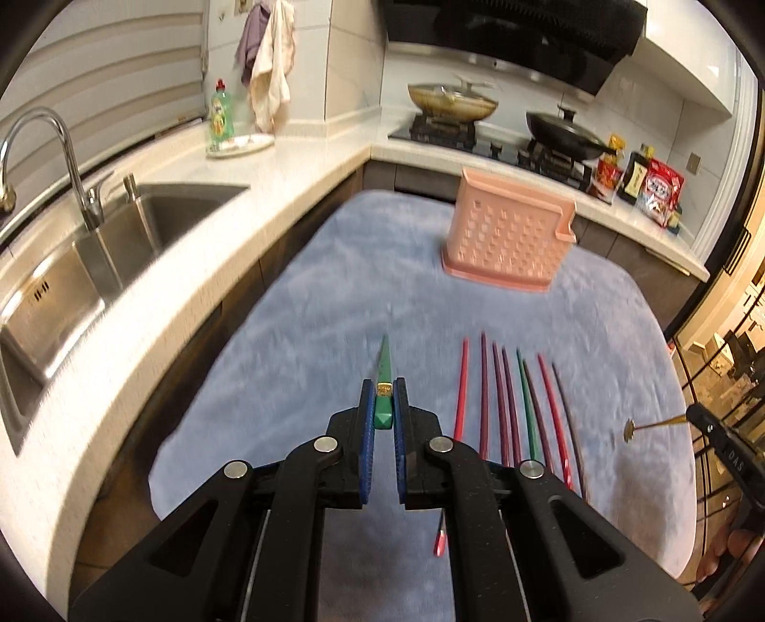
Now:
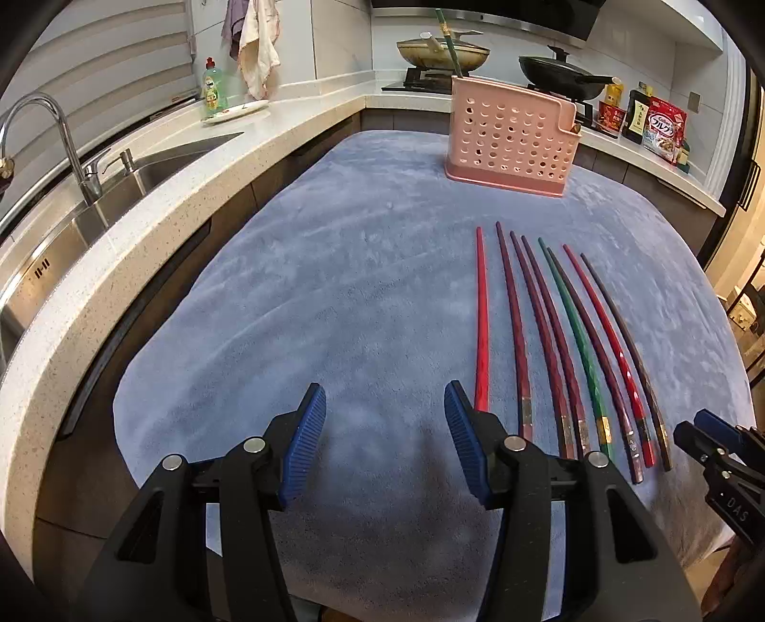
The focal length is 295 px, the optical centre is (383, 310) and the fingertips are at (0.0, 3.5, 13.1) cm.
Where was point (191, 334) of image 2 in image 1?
[217, 428]
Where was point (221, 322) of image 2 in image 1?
[244, 421]
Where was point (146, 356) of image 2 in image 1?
[178, 444]
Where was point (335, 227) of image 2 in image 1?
[340, 331]
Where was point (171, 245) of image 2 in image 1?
[188, 331]
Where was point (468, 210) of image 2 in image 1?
[459, 316]
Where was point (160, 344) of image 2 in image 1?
[190, 434]
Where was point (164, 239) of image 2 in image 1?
[181, 328]
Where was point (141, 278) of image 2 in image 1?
[163, 366]
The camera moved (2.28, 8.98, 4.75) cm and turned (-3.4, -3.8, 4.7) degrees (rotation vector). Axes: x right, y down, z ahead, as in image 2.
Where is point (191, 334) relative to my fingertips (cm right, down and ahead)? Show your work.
Same point in image 1: (217, 428)
Lens distortion: too large to triangulate
Estimated depth ≈ 19.6 cm
Right of the camera ≈ -15.2 cm
Down from the camera ≈ 1.9 cm
Offset = (right, down, depth) − fingertips = (-15.2, 1.9, 19.6) − (0.0, 3.5, 13.1) = (-15.2, -1.6, 6.5) cm
Is that point where the fingertips would close? no
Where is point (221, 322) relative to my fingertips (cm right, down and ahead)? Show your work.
Same point in image 1: (244, 421)
Lens distortion: too large to triangulate
Estimated depth ≈ 20.6 cm
Right of the camera ≈ -12.7 cm
Down from the camera ≈ 0.9 cm
Offset = (right, down, depth) − fingertips = (-12.7, 0.9, 20.6) − (0.0, 3.5, 13.1) = (-12.7, -2.6, 7.5) cm
Is that point where the fingertips would close? no
